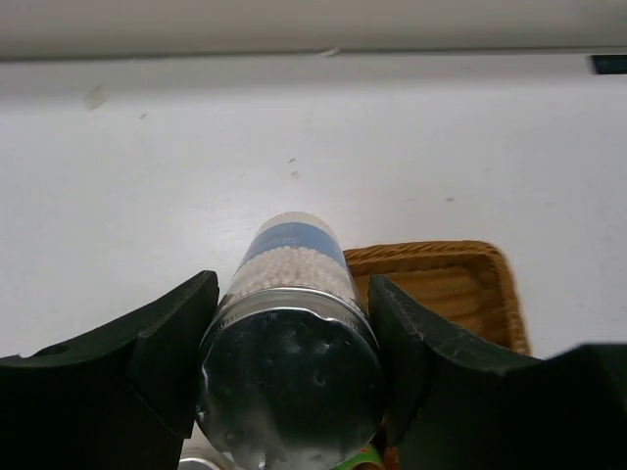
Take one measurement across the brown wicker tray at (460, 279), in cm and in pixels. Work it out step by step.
Real span ≈ 19.8 cm
Edge pixels: (347, 250), (517, 302)
Span in pixels = √((517 − 347)² + (302 − 250)²) = 178 px
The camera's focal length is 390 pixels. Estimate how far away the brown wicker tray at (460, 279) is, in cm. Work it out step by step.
Distance = focal length × real span / span in pixels = 390 × 19.8 / 178 = 43.4 cm
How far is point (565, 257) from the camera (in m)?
0.51
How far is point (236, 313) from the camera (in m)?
0.10
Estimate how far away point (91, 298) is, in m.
0.43
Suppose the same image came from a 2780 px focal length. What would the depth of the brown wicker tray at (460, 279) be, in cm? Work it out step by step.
Distance = focal length × real span / span in pixels = 2780 × 19.8 / 178 = 309.2 cm
